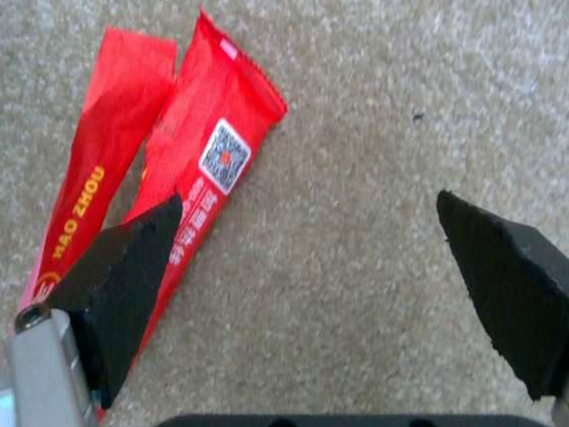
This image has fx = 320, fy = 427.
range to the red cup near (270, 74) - Can't see any red cup.
range to the red packet near (187, 167) - 140 millimetres.
